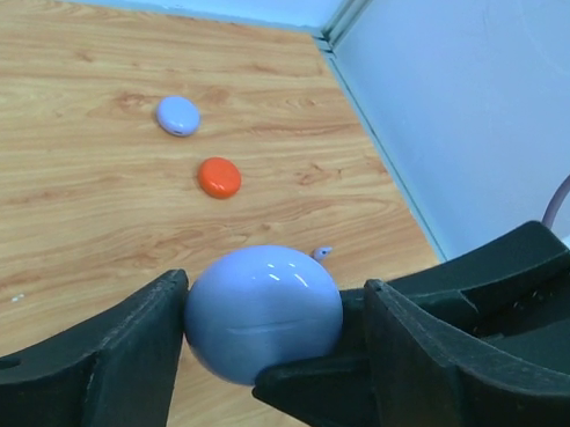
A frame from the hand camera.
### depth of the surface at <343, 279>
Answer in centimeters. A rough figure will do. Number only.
54

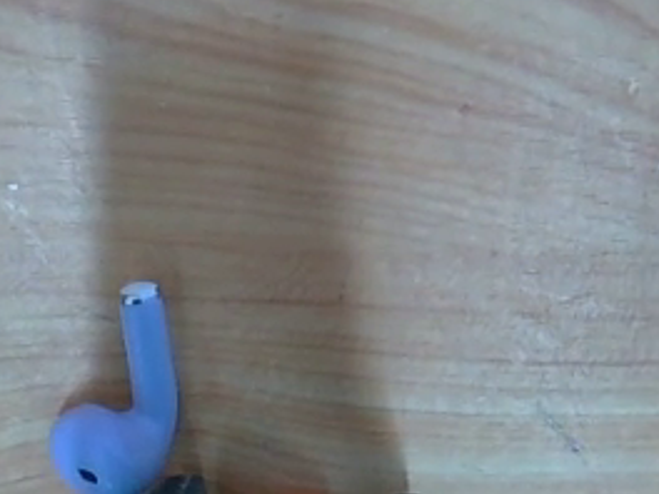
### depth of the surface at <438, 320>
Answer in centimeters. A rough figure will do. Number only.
14

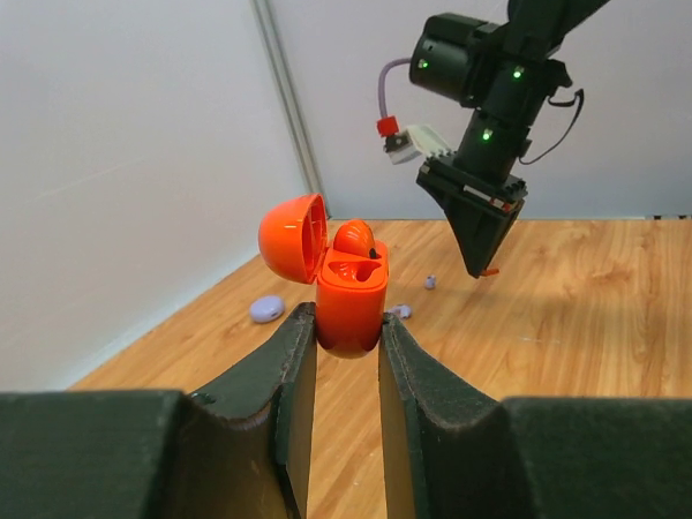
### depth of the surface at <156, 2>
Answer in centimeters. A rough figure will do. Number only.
71

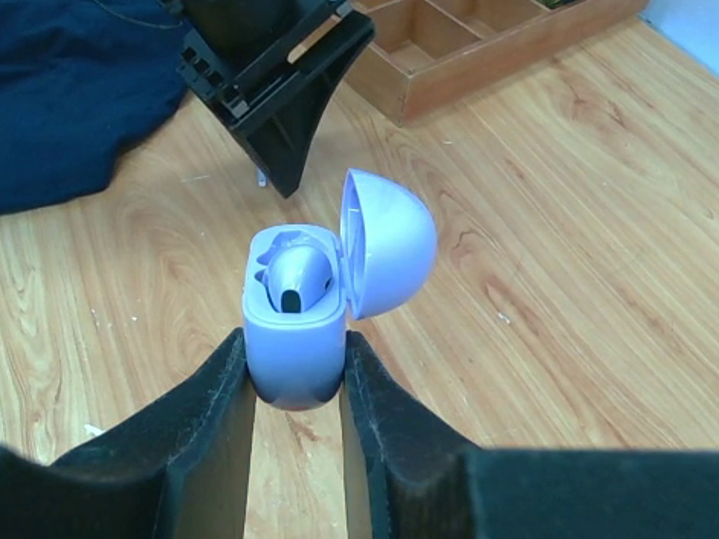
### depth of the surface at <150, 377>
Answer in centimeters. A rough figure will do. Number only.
33

